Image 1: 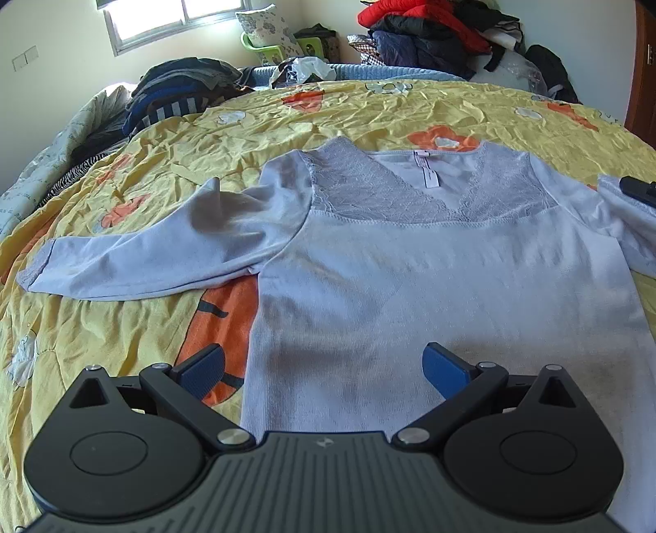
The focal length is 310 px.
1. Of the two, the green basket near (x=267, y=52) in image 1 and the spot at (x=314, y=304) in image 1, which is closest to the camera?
The spot at (x=314, y=304) in image 1.
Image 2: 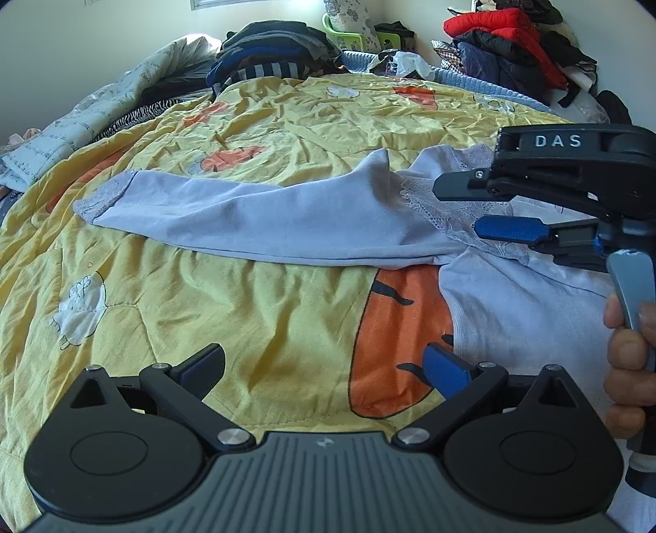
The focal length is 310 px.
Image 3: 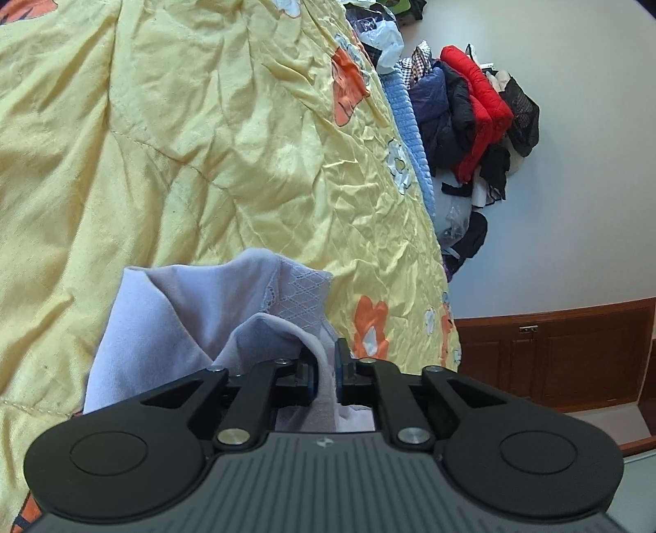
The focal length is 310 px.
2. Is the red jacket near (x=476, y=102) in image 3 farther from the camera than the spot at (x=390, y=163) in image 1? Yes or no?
Yes.
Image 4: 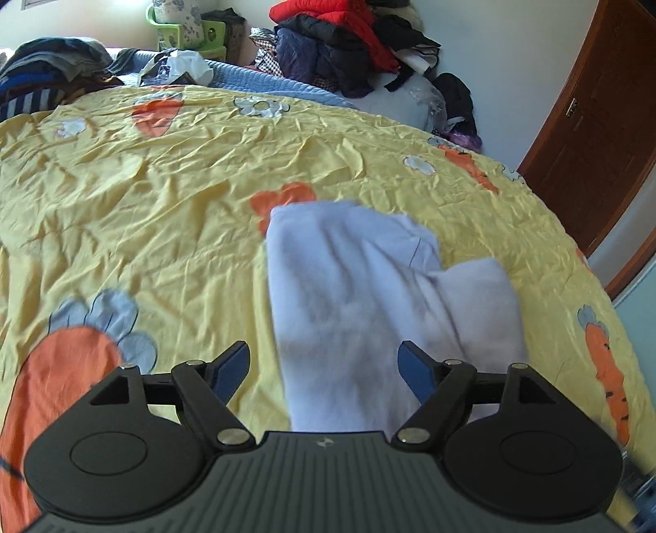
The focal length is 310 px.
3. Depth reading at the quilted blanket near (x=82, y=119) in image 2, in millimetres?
569 millimetres.
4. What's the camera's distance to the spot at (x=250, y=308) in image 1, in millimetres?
206 millimetres.
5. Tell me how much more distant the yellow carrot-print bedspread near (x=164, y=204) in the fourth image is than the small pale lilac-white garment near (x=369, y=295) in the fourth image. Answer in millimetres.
39 millimetres.
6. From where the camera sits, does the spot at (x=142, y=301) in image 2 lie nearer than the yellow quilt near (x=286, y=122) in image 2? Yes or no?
Yes.
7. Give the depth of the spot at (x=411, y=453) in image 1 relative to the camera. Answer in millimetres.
54 millimetres.
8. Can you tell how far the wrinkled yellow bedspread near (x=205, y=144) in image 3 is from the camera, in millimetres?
146 millimetres.
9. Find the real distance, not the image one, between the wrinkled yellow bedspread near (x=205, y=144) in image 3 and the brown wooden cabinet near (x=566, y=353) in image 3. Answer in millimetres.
2505 millimetres.
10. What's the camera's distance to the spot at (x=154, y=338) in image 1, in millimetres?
196 millimetres.
